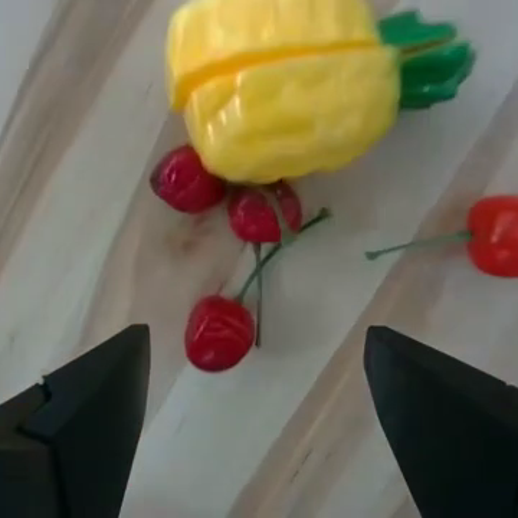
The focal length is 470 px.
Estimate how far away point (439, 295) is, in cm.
15.7
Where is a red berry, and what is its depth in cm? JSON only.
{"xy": [189, 187], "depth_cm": 13.2}
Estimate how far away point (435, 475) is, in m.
0.079
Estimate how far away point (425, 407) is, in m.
0.081
